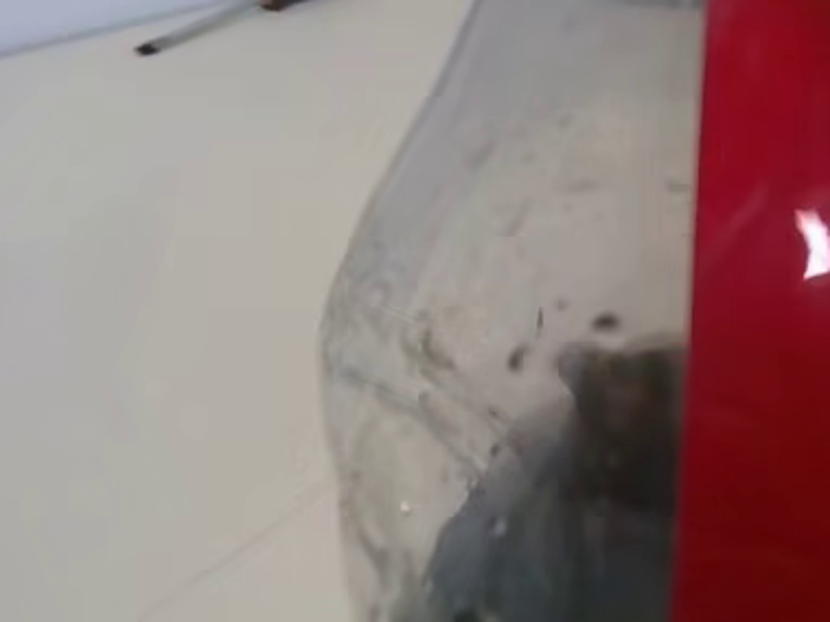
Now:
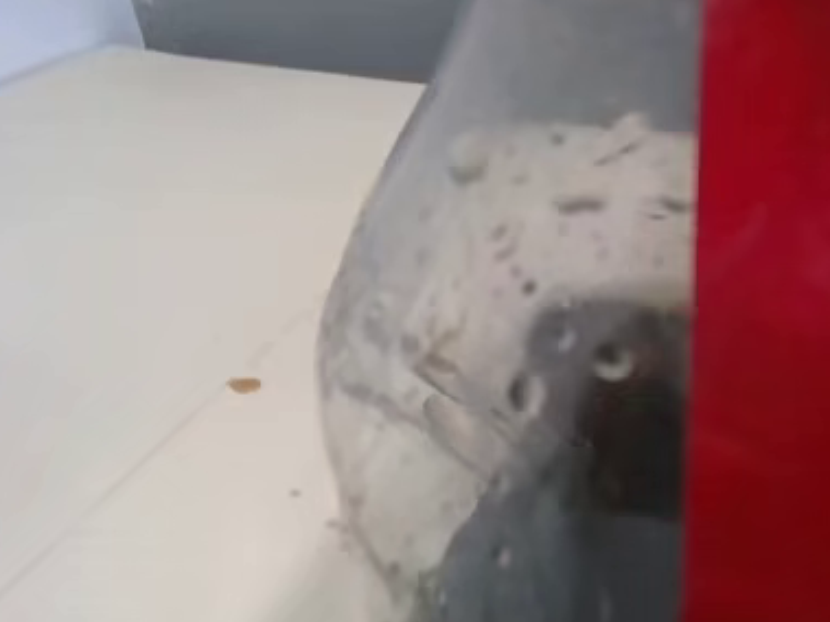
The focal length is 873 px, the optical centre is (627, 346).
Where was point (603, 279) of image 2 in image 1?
moved
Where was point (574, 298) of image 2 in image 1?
moved
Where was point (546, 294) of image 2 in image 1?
moved
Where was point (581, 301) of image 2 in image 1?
moved
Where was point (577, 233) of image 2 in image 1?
moved
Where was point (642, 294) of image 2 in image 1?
moved
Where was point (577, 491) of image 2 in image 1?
on the gripper
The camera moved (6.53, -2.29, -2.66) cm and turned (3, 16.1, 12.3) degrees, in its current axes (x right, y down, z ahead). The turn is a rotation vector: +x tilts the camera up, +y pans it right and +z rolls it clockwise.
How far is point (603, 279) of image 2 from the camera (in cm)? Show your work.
Match in image 1: it moved, so can't triangulate
Depth ≈ 14.5 cm
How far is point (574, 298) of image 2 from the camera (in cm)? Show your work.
Match in image 1: it moved, so can't triangulate
Depth ≈ 14.7 cm
